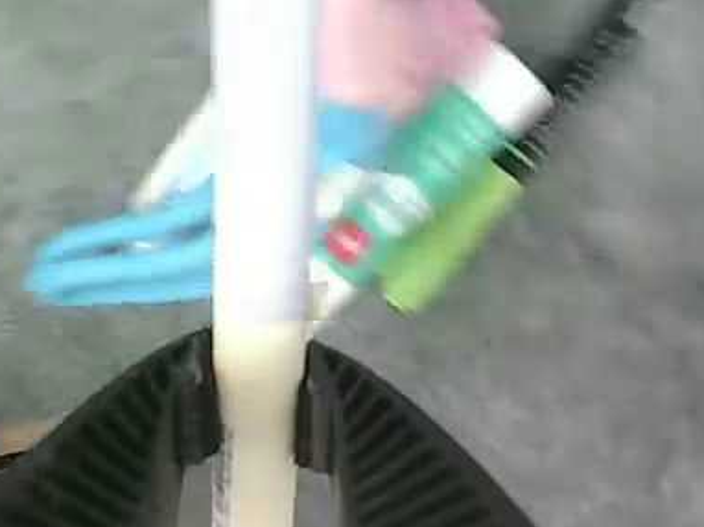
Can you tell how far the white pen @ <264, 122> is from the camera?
Looks like 10.1 centimetres.
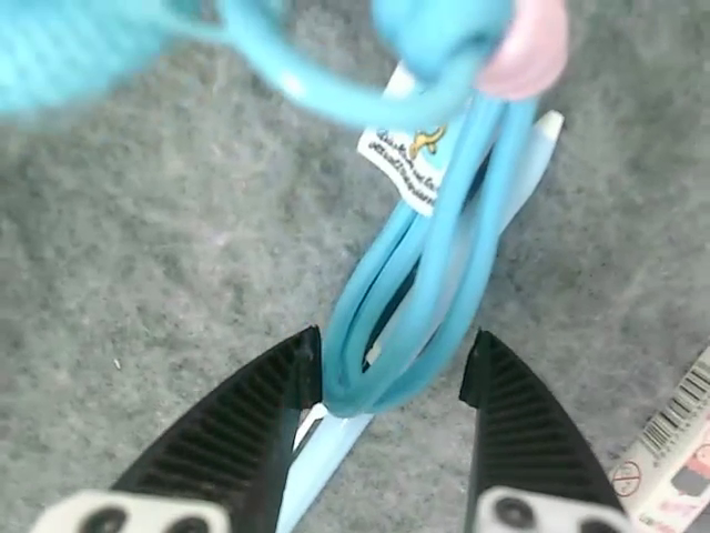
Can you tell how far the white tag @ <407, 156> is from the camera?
Looks like 11.9 centimetres.
